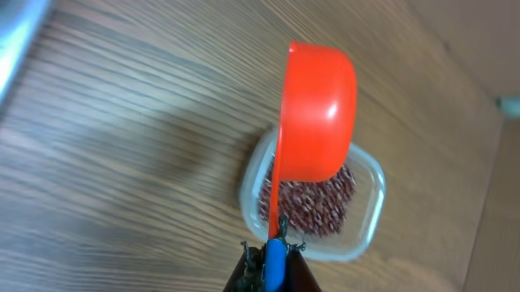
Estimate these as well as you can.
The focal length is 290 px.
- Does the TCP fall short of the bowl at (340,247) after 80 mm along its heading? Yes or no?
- yes
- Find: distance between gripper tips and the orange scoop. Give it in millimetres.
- 52 mm
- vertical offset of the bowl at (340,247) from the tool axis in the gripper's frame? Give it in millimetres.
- down by 143 mm
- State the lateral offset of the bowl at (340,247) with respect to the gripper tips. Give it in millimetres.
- right by 63 mm
